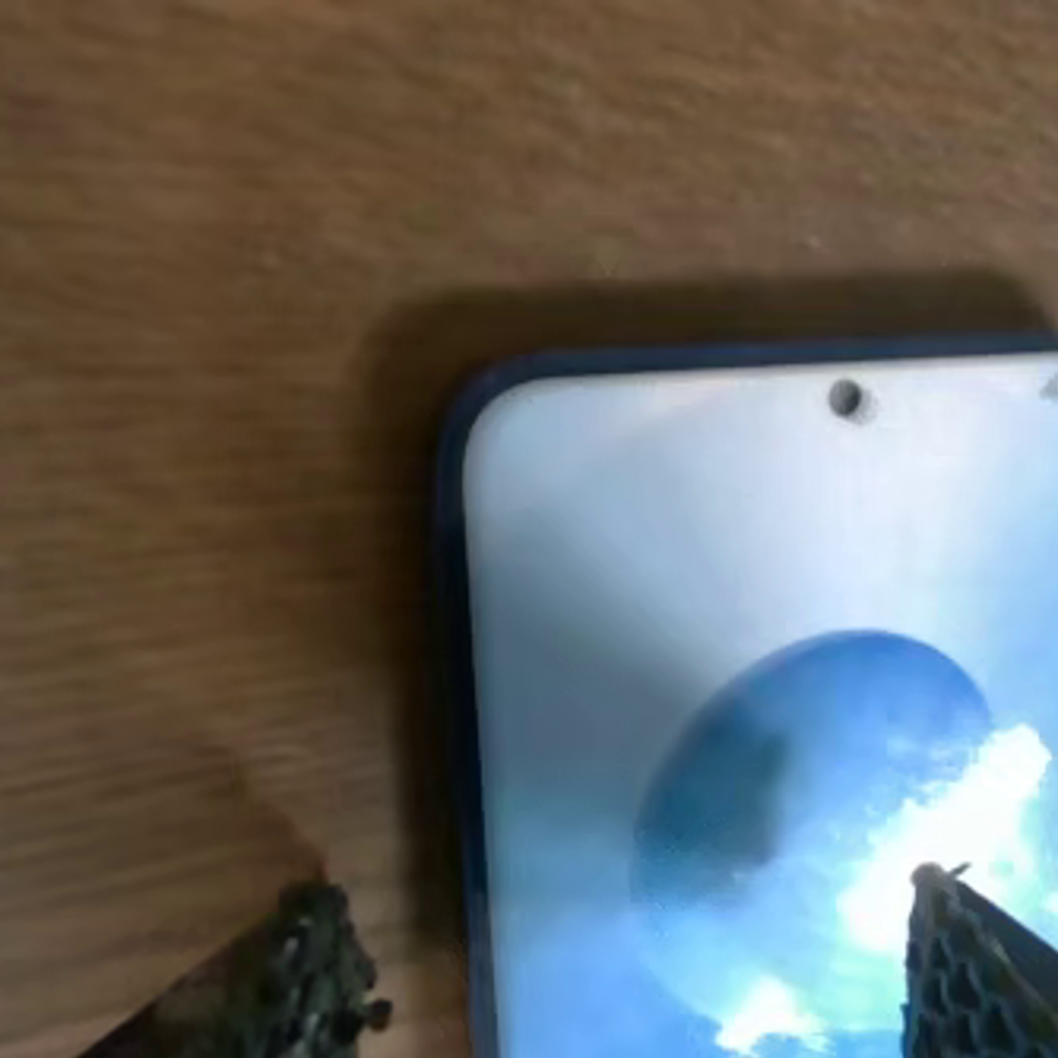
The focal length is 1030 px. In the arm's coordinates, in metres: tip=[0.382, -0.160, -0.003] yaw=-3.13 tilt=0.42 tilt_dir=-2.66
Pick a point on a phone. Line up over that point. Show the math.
Phone: at (783, 540)
Going straight down, the gripper lands at: (624, 934)
Gap right in the image ≈ 0.014 m
Gap up in the image ≈ 0.037 m
Image right, in the arm's axes = (cos(yaw), sin(yaw)) = (cos(-3.13), sin(-3.13)) = (-1.000, -0.012)
Image up, in the arm's axes = (-sin(yaw), cos(yaw)) = (0.012, -1.000)
Move = gap right × image right + gap up × image up = 0.014 × (-1.000, -0.012) + 0.037 × (0.012, -1.000) = (-0.014, -0.037) m
Goal = tip + move = (0.382, -0.160) + (-0.014, -0.037) = (0.368, -0.197) m
Distance to move = √((-0.014)² + (-0.037)²) = 0.040 m
Lined up to begin with (within 0.02 m)? 0.040 ≥ 0.02, so no
